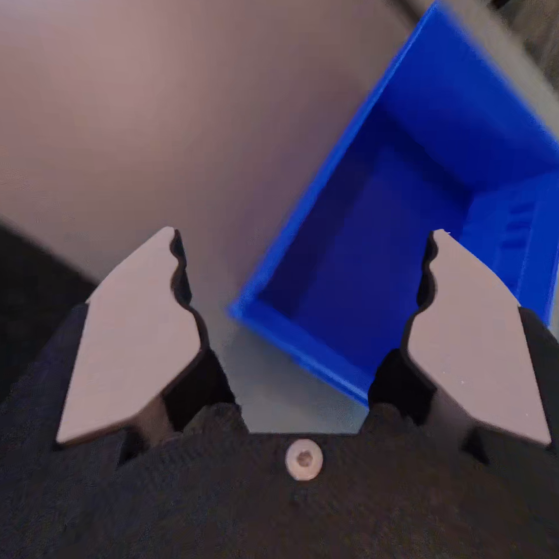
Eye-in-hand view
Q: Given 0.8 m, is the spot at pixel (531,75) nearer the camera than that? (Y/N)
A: Y
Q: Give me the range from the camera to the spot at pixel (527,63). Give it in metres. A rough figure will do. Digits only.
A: 0.45
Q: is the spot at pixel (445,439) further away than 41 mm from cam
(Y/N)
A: Y
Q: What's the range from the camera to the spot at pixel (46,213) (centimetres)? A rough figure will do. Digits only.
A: 22
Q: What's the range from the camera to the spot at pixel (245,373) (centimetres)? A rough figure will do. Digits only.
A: 25
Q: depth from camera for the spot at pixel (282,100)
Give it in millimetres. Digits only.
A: 284
